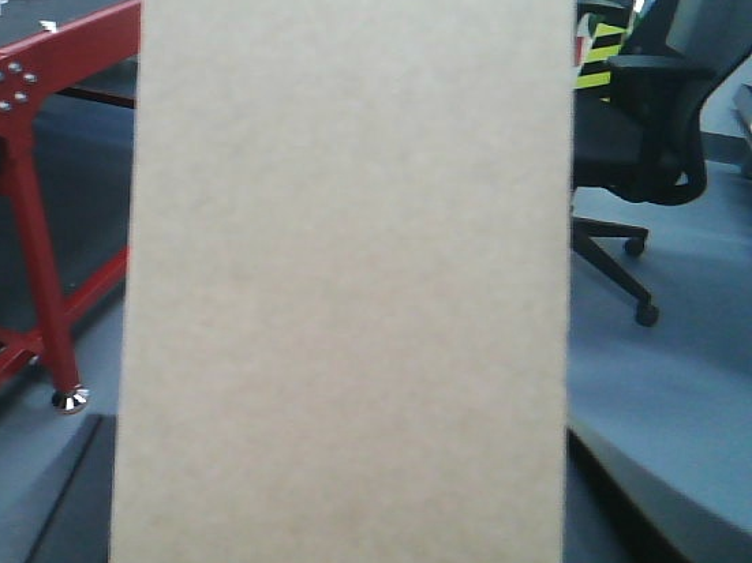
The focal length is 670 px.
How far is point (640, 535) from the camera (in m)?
0.077
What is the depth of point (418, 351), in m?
0.073
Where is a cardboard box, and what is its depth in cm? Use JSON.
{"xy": [343, 280], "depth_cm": 7.3}
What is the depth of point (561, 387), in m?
0.075
